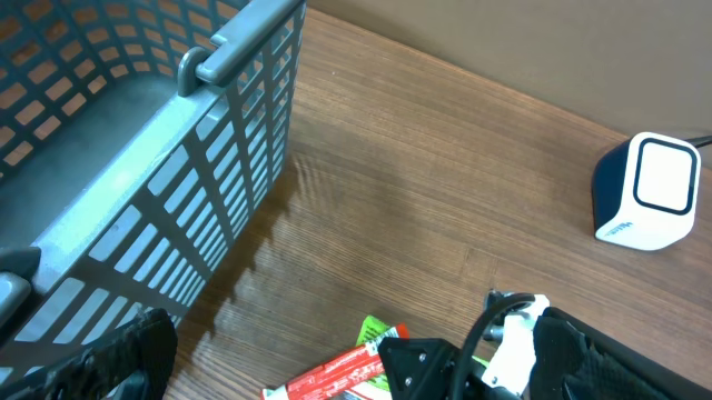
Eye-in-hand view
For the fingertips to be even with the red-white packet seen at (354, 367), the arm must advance 16.2 cm.
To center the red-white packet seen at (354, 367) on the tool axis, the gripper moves 0.2 cm left and 21.6 cm down.
